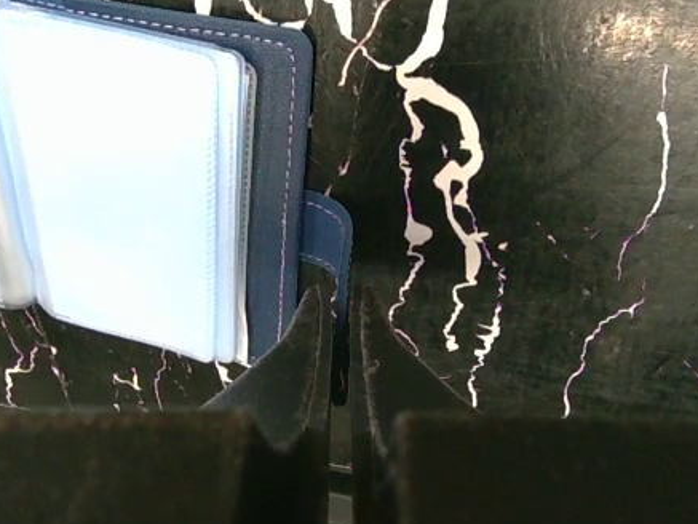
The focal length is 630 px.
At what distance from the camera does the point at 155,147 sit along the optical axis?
147 millimetres

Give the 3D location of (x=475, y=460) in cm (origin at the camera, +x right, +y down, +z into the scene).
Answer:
(0.6, 1.0, 3.2)

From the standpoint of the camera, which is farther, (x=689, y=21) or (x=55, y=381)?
(x=55, y=381)

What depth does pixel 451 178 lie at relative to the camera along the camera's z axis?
0.150m

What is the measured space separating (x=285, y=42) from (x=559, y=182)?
2.79 inches

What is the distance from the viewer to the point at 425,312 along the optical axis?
0.579 feet

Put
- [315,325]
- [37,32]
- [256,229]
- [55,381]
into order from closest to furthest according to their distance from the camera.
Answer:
1. [315,325]
2. [37,32]
3. [256,229]
4. [55,381]

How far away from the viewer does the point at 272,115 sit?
0.472 feet

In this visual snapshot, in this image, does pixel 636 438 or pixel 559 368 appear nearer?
pixel 636 438

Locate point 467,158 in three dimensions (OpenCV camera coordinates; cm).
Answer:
(2.8, -2.4, 14.6)

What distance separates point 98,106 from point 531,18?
99 millimetres

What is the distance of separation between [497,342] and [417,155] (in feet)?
0.201

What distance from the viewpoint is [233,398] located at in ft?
0.270

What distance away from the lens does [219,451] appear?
3.3cm

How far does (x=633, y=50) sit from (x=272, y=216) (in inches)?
3.56

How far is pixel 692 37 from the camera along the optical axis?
120 mm

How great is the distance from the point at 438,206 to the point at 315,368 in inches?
2.84

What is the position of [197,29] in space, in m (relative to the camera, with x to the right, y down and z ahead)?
(-0.034, -0.053, 0.138)

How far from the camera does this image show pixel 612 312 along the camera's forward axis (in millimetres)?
163

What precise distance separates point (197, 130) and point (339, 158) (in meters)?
0.035

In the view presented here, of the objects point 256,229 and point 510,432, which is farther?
point 256,229

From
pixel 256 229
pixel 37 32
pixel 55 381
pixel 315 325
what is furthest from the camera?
pixel 55 381

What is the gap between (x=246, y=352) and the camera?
18.6 cm
